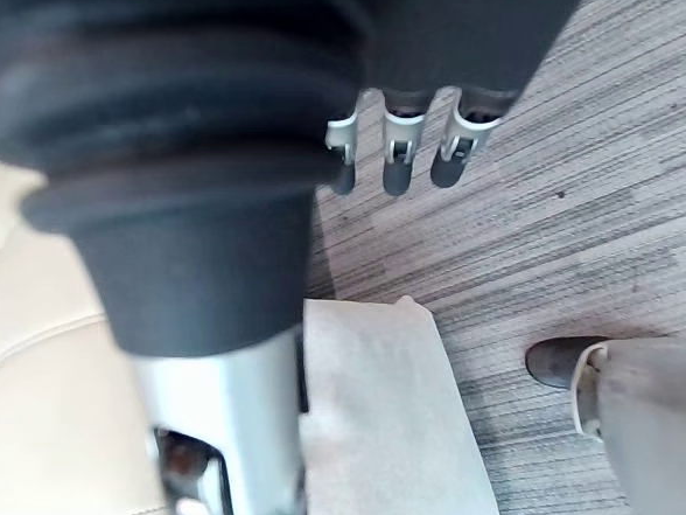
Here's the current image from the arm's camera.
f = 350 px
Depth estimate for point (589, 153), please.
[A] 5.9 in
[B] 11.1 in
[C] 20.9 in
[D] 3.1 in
C

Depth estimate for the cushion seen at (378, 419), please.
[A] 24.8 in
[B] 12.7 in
B

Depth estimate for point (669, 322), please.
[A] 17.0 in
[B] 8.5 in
A

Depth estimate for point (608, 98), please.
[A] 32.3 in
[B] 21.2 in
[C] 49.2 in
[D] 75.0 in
B

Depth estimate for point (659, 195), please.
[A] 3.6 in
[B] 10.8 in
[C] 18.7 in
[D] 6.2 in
C

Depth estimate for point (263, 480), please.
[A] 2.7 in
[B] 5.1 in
A

